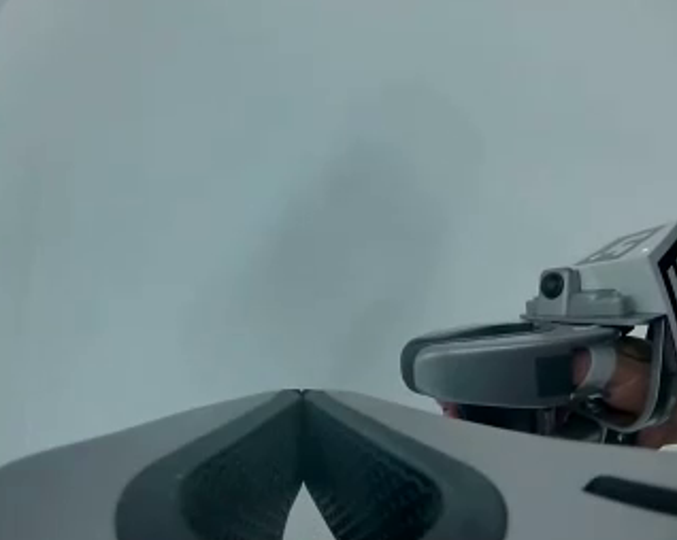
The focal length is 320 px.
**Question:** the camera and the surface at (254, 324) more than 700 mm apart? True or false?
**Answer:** false

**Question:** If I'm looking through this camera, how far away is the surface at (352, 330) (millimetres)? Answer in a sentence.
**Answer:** The surface at (352, 330) sits 532 mm from the camera.

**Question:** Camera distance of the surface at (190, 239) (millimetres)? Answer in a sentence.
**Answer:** The z-distance from the camera to the surface at (190, 239) is 557 mm.

